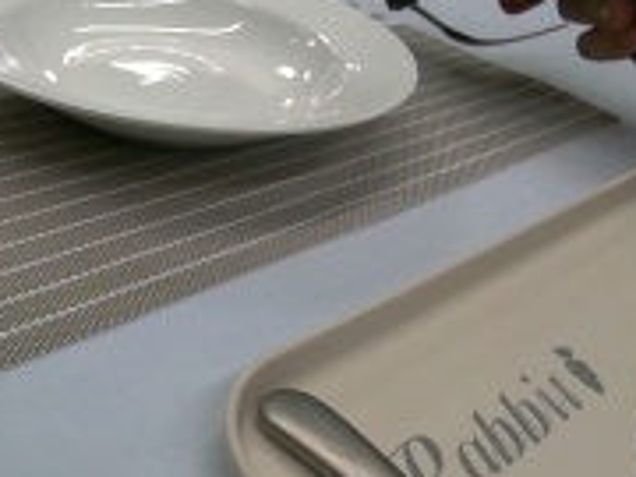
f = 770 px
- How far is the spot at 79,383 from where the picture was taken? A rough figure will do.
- 20 centimetres
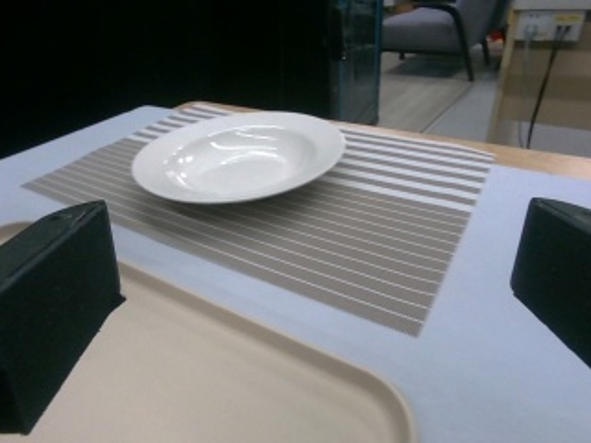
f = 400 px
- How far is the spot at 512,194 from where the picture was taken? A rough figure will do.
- 37 centimetres
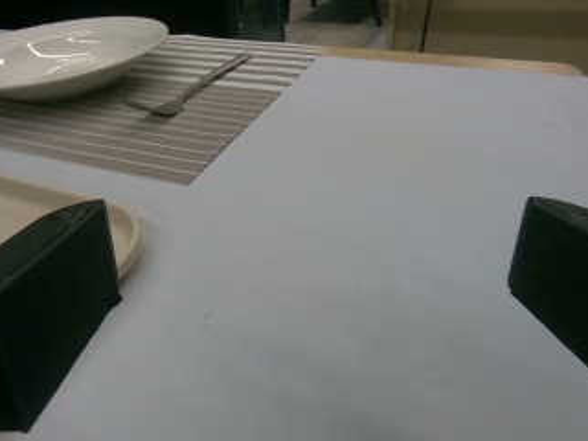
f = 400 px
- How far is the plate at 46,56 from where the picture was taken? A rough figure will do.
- 43 centimetres
